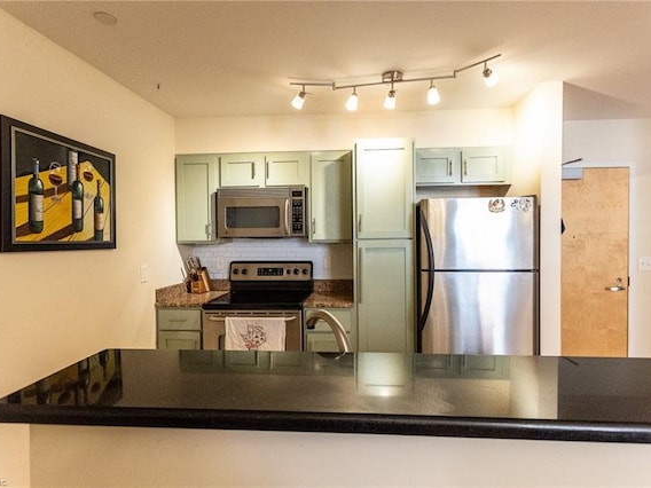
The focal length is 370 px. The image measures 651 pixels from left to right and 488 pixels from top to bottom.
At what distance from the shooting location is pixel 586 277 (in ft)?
10.9

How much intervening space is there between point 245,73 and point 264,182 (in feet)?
3.17

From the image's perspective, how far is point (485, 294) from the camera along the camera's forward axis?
246 centimetres

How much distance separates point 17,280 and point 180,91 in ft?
5.10

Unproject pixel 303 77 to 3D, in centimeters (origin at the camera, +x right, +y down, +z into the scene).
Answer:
(-14, -105, 235)

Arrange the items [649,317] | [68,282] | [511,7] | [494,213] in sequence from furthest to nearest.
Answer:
[649,317], [494,213], [68,282], [511,7]

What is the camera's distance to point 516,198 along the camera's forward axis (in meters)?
2.42

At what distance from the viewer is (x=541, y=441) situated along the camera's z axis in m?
0.80

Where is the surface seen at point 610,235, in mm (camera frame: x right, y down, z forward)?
(2535, -77, 3277)

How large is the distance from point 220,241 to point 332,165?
1.15 meters

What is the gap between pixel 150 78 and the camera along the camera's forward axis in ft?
7.75

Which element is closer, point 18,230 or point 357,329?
point 18,230

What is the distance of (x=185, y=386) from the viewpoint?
0.94 metres

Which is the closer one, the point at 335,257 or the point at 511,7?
the point at 511,7

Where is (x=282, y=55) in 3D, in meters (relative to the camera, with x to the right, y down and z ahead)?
(-0.23, -1.03, 2.05)

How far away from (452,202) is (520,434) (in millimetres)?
1934

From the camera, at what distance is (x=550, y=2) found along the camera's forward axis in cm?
158

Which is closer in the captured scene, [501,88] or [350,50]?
[350,50]

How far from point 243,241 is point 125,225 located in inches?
42.0

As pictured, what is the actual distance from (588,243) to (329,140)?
249cm

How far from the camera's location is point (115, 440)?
88 centimetres

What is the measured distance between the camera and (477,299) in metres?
2.47

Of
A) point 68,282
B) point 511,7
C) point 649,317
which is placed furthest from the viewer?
point 649,317
